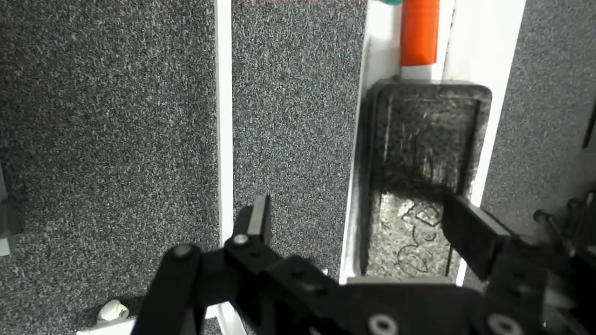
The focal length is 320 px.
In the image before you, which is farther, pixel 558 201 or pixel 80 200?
pixel 558 201

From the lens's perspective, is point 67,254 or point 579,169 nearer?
point 67,254

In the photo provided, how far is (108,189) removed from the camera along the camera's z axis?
84.1 cm

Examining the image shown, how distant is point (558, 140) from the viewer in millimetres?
1737

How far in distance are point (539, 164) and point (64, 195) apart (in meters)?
2.11

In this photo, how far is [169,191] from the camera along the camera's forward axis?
91.2cm

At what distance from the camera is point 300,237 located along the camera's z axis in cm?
115.3

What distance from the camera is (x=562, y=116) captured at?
5.534ft

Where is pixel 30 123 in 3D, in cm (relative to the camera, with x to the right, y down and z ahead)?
(-60.6, -10.0, 73.7)

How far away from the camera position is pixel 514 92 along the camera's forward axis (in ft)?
4.82

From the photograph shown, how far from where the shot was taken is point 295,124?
3.373 feet

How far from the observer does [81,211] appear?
2.716 ft

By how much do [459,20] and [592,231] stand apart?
2639 millimetres

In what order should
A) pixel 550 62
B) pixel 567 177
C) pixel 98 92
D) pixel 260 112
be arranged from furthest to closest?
1. pixel 567 177
2. pixel 550 62
3. pixel 260 112
4. pixel 98 92

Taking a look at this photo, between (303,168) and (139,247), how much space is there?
0.55 metres

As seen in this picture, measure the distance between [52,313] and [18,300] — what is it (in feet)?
0.29

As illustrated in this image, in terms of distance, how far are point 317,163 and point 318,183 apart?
75 millimetres

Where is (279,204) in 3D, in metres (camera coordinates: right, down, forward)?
(-0.046, 0.125, 1.080)

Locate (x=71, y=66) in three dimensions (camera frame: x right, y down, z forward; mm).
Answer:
(-517, -235, 742)

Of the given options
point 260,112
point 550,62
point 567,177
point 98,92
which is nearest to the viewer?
point 98,92

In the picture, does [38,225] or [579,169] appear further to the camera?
[579,169]

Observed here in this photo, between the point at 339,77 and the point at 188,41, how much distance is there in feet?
1.57

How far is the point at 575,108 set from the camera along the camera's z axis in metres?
1.72
